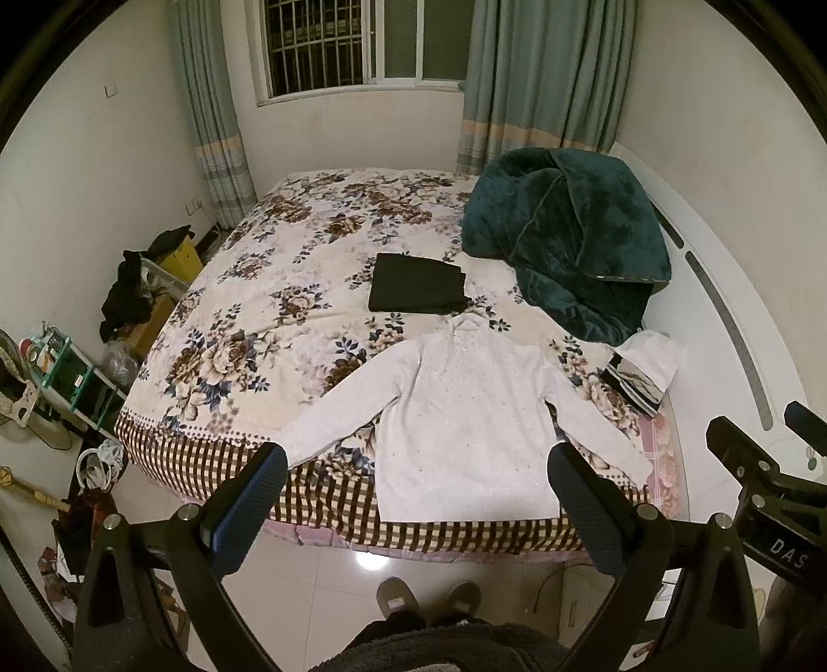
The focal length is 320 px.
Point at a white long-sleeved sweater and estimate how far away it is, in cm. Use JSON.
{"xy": [465, 413], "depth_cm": 74.5}
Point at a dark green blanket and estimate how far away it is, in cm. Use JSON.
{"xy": [568, 242], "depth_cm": 96.2}
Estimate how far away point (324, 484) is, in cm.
65.2
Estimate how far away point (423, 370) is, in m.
0.82
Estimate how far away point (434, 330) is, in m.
0.91
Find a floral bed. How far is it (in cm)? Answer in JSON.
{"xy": [290, 289], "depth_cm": 99.6}
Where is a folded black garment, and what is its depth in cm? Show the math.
Location: (416, 285)
Edge pixels: (372, 282), (464, 286)
Apparent span = √((464 − 372)² + (286 − 282)²) = 92 px
Physical span ≈ 29.4 cm
Distance = focal length × physical span / apparent span = 320 × 29.4 / 92 = 102.3 cm
